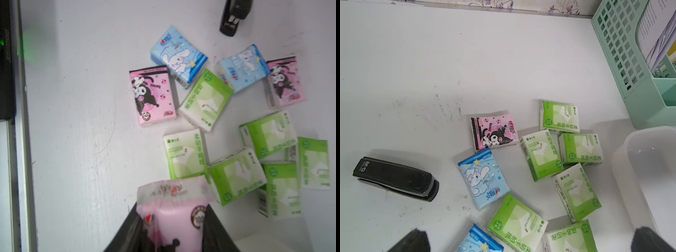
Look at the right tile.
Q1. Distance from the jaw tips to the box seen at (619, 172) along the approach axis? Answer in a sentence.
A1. Counting only the direction the gripper points, the box seen at (619, 172) is ahead of the jaw tips by 24.0 centimetres.

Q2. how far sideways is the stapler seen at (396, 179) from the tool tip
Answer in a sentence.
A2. The arm's lateral step to align the jaws with the stapler seen at (396, 179) is 17.9 centimetres left.

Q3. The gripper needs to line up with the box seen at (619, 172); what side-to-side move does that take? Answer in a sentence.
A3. The side offset from the fingertips to the box seen at (619, 172) works out to 15.6 centimetres right.

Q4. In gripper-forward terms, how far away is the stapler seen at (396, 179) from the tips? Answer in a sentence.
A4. The approach-axis offset between the TCP and the stapler seen at (396, 179) is 15.8 centimetres.

